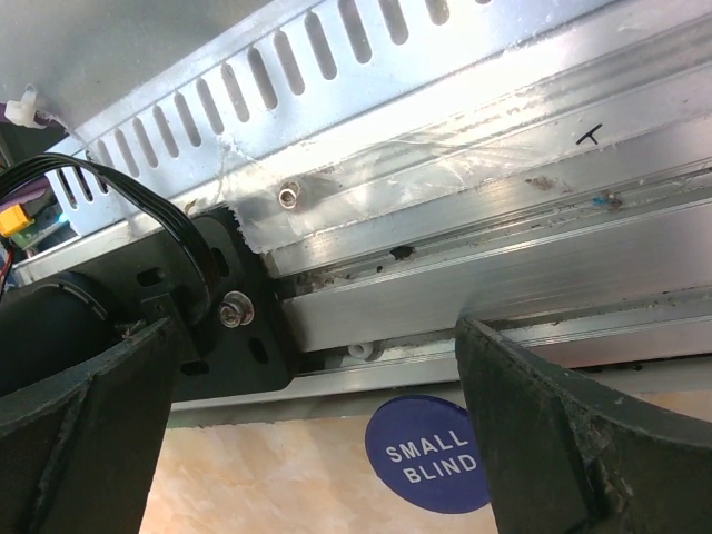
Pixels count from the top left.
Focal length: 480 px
Does the round blue token lie left or right of the jaws? Reply in plain English.
Going by the photo, right.

Could you estimate how far the round blue token is from the camera? Reply in plain English.
167 mm, roughly.

